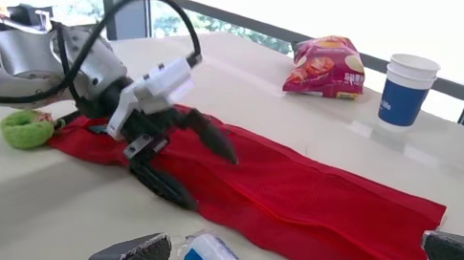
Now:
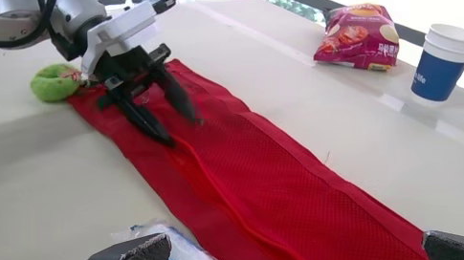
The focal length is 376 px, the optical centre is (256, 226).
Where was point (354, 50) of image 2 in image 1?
[321, 80]
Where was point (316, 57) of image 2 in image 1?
[285, 88]
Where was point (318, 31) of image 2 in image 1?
[286, 62]
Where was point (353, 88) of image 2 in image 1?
[322, 116]
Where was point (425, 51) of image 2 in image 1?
[388, 79]
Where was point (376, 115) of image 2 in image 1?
[345, 142]
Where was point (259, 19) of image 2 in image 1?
[229, 53]
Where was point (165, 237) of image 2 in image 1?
on the gripper
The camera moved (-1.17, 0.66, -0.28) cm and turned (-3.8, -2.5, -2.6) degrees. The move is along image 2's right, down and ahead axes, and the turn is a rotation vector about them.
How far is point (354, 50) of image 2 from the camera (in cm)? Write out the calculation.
Same point in image 1: (321, 80)
Lens distortion: small
With the camera's turn undone = (321, 80) rotated by (3.8, 2.5, 2.6) degrees = (348, 53)
Parallax in x = 348 - 354 = -6 px, too small to triangulate
Estimated depth ~ 61.3 cm
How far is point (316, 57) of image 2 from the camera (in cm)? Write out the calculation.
Same point in image 1: (285, 88)
Lens distortion: small
With the camera's turn undone = (285, 88) rotated by (3.8, 2.5, 2.6) degrees = (310, 60)
Parallax in x = 310 - 316 = -6 px, too small to triangulate
Estimated depth ~ 62.4 cm
